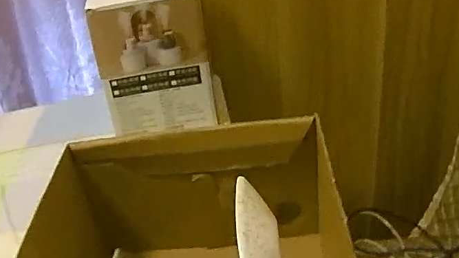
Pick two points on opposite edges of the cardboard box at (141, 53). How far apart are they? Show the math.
Real size ≈ 12.9 cm
Opposite edges: (96, 60), (205, 44)
Size in pixels = √((205 - 96)² + (60 - 44)²) = 110 px
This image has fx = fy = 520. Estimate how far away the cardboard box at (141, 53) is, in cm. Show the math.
Distance from the camera = focal length · real size / size in pixels = 520 · 12.9 / 110 = 61.0 cm
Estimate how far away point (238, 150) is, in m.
0.422
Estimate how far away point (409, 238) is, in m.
0.944
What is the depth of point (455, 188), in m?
0.863
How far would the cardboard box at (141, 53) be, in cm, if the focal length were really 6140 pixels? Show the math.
Distance from the camera = focal length · real size / size in pixels = 6140 · 12.9 / 110 = 720.1 cm
